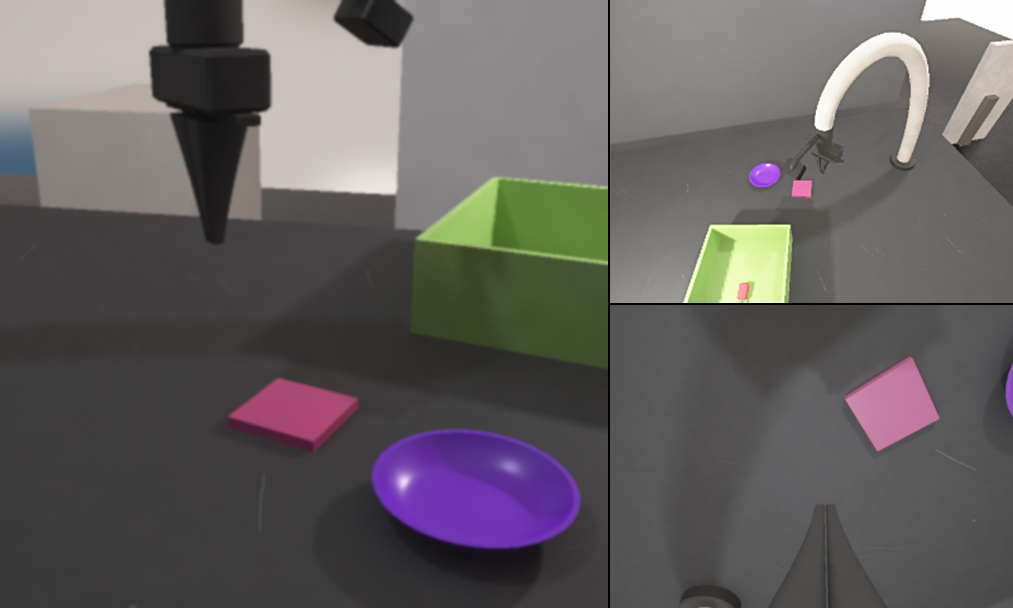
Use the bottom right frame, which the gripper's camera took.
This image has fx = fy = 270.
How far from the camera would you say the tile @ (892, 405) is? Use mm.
236 millimetres
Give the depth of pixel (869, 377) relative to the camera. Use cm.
23.2 centimetres
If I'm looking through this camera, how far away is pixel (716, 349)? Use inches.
8.7 inches
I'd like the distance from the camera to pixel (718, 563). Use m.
0.366 metres
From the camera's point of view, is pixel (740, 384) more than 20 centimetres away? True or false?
true
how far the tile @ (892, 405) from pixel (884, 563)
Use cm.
22.9 centimetres
